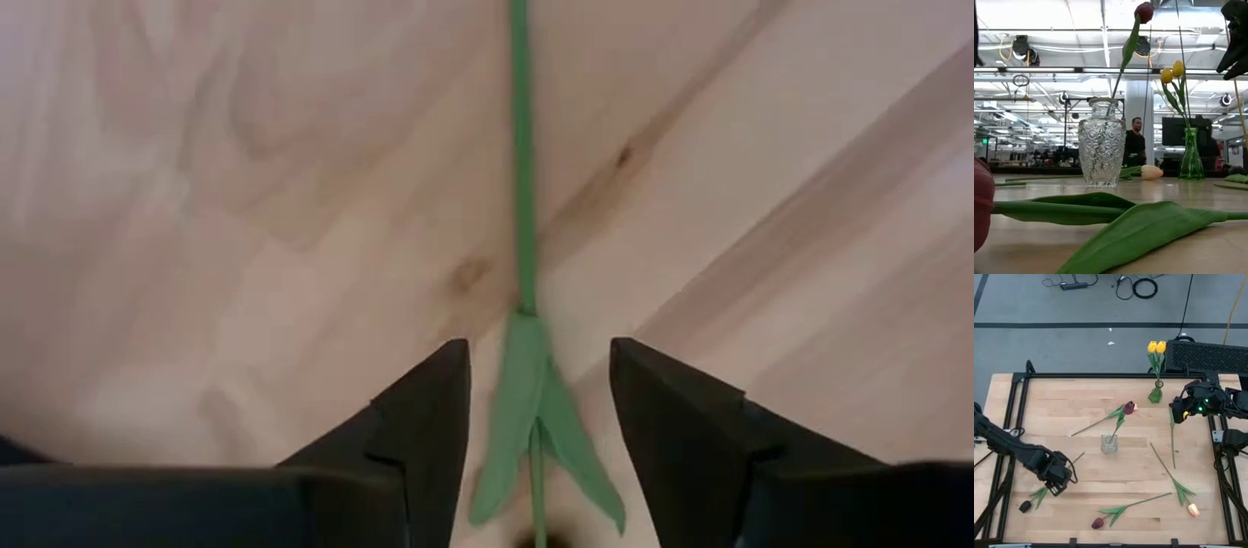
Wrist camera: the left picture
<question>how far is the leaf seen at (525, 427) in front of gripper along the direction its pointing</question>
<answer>4.5 centimeters.</answer>
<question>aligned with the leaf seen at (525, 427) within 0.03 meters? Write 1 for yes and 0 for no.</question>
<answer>0</answer>
